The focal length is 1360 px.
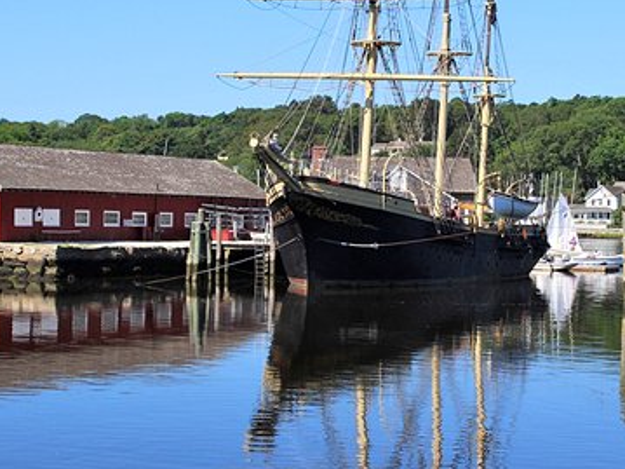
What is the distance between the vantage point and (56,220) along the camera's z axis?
194 ft

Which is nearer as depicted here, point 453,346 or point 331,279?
point 453,346

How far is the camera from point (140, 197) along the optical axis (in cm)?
6356

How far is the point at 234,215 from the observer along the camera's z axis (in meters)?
66.3

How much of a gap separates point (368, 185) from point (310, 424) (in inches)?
1194

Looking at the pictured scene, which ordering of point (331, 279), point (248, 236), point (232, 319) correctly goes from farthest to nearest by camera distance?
point (248, 236) → point (331, 279) → point (232, 319)

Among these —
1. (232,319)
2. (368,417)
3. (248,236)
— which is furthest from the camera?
(248,236)

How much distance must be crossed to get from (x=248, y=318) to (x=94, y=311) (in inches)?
188

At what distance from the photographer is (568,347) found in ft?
121

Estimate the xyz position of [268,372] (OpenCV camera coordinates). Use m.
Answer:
(-0.95, 3.05, 30.66)

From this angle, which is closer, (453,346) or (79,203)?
(453,346)

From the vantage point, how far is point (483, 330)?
1621 inches

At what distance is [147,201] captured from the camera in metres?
64.1

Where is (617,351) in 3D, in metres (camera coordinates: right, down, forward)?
(8.08, 3.11, 35.92)

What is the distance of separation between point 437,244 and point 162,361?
2588 cm

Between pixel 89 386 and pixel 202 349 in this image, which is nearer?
pixel 89 386

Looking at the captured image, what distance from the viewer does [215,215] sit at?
66274 mm

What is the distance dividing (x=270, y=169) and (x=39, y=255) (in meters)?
11.0

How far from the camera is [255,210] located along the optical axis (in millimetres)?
69375

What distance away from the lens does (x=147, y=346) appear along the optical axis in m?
34.9

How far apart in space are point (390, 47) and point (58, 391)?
32253 mm

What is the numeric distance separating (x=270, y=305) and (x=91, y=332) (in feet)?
37.1

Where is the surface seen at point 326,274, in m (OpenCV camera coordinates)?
(0.53, 1.50, 51.51)
